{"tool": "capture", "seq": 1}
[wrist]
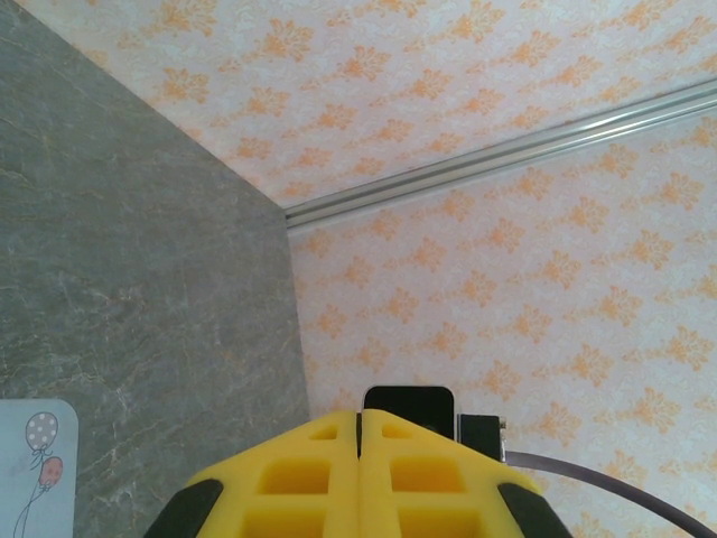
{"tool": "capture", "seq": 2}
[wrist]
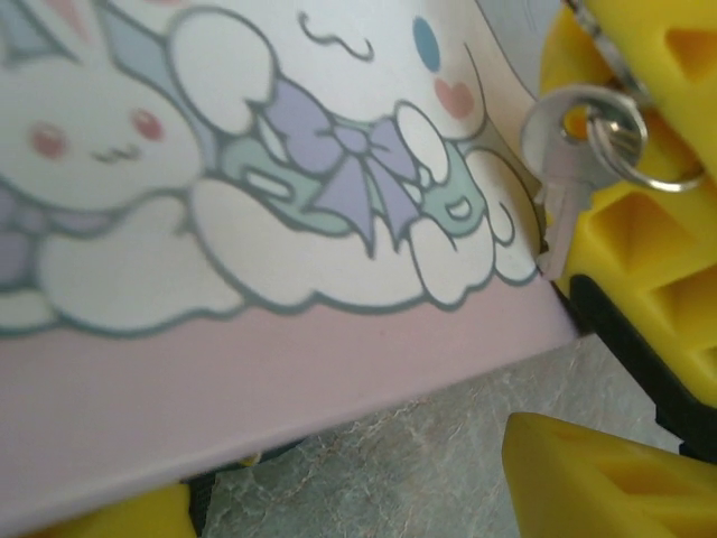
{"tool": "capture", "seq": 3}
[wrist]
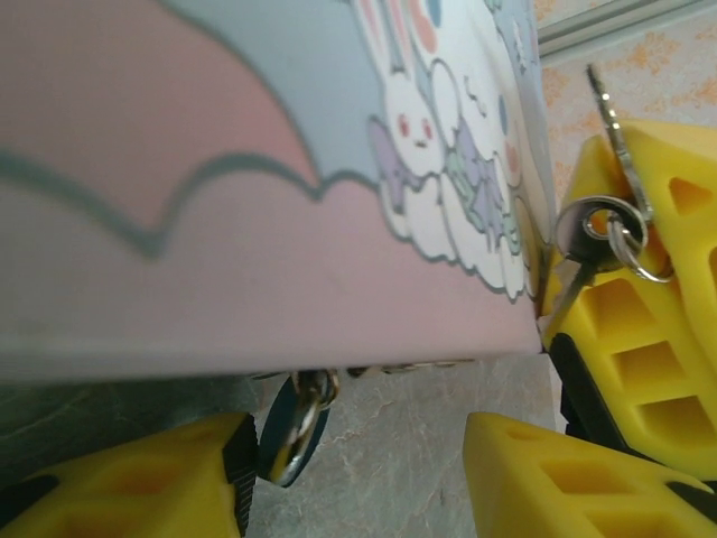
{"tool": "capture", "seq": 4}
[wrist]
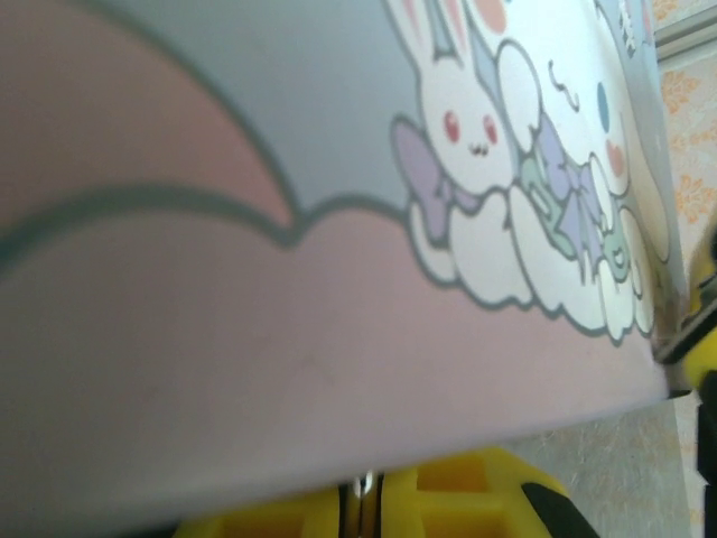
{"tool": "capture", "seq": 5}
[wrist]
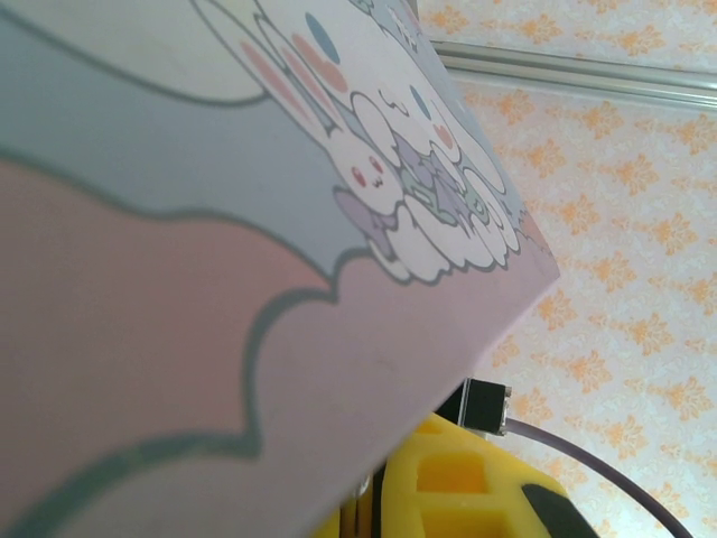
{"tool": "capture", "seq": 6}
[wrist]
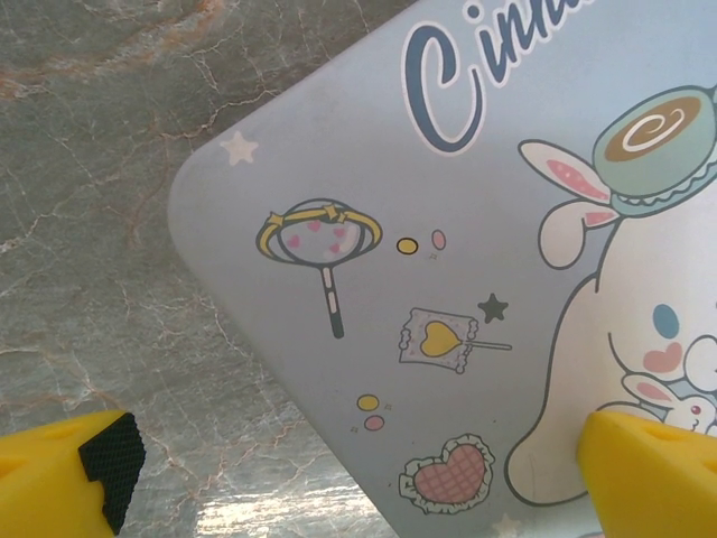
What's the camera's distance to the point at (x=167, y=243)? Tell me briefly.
Somewhere near 5.8 in.
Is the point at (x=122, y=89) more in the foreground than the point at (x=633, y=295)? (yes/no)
No.
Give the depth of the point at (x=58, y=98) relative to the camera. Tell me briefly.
5.5 in, roughly.
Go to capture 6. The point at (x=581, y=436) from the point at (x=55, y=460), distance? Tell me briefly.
Looks like 4.0 in.
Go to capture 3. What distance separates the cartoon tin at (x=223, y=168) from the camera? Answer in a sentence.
That's 1.4 in.
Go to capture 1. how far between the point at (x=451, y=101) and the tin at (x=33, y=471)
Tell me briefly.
Just about 22.2 in.
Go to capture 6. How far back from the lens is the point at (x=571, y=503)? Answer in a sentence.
It's about 3.8 in away.
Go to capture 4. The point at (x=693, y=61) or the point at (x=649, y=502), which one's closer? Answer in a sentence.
The point at (x=649, y=502) is closer to the camera.
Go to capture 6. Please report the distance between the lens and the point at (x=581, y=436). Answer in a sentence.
The depth is 3.7 in.
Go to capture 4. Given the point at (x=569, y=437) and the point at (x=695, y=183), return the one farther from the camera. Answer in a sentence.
It would be the point at (x=695, y=183).
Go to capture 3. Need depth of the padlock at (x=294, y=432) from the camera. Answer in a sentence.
I'd estimate 3.5 in.
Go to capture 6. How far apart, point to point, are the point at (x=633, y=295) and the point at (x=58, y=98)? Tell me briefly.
Looks like 6.8 in.
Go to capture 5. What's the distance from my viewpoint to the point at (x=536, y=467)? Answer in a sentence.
It's about 23.9 in away.
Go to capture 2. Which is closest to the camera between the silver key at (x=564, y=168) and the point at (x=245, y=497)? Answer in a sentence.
The silver key at (x=564, y=168) is nearer the lens.
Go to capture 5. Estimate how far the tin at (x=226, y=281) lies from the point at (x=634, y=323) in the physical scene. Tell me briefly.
Straight line: 27.0 in.
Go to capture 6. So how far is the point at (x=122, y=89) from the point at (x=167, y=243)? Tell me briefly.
Roughly 2.0 in.
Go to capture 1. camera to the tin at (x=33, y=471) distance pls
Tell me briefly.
Estimated at 7.8 in.
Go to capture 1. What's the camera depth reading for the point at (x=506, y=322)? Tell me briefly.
Approximately 26.1 in.
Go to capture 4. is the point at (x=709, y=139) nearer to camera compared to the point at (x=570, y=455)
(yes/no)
No.
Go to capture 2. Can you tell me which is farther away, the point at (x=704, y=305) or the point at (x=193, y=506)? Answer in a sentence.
The point at (x=193, y=506) is further away.
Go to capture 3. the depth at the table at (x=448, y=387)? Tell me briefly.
9.6 in, roughly.
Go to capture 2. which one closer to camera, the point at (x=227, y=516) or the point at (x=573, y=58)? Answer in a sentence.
That's the point at (x=573, y=58).
